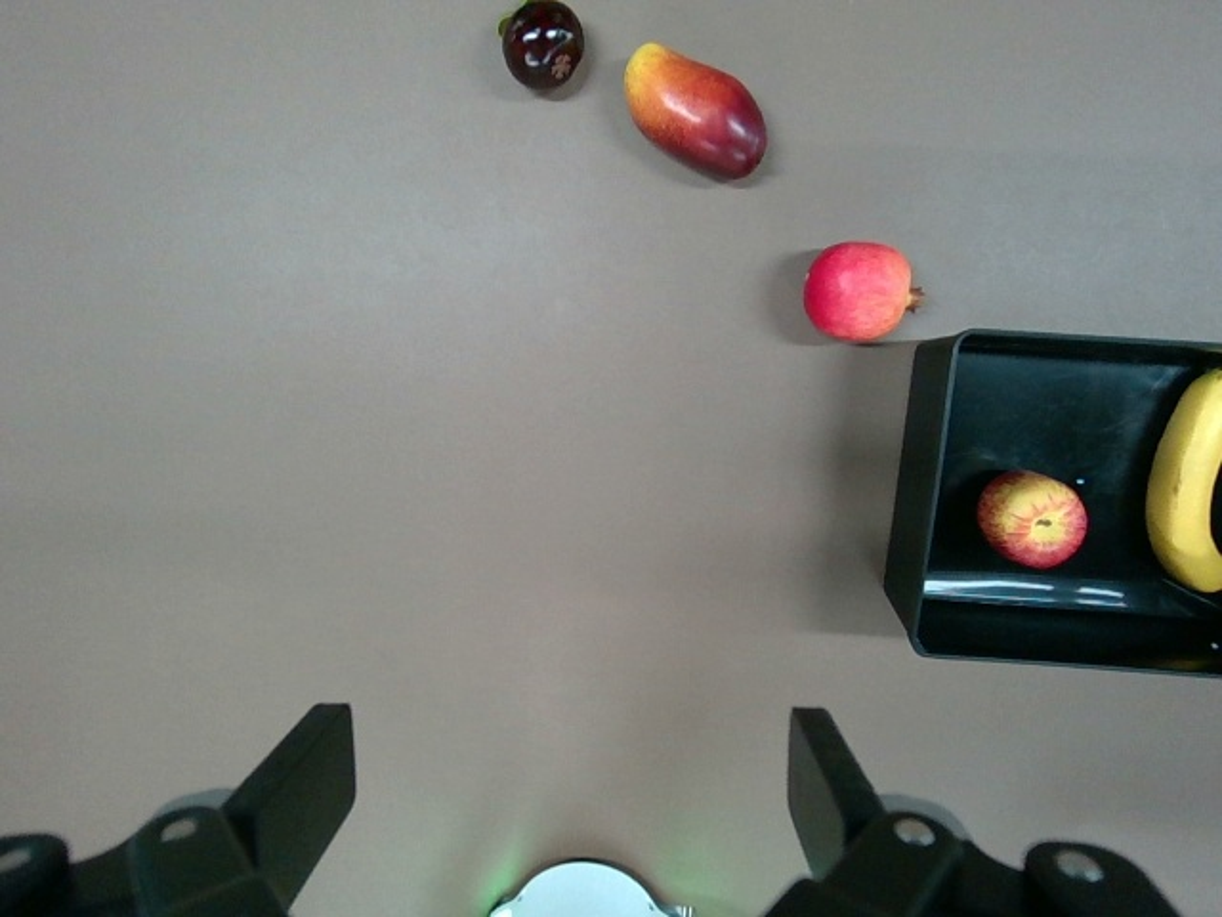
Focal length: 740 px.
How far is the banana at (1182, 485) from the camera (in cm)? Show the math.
Real size ~ 15.3 cm
Endpoints: (1182, 394), (1182, 583)
Apparent size = 583 - 394 = 189 px
Depth = focal length * real size / apparent size = 740 * 15.3 / 189 = 59.9 cm
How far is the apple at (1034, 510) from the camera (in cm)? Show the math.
Real size ~ 7.0 cm
Endpoints: (1015, 563), (1047, 477)
Apparent size = sqrt((1047 - 1015)**2 + (563 - 477)**2) = 92 px
Depth = focal length * real size / apparent size = 740 * 7.0 / 92 = 56.3 cm
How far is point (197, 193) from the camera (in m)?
0.612
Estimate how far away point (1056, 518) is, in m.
0.553
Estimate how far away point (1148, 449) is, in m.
0.613
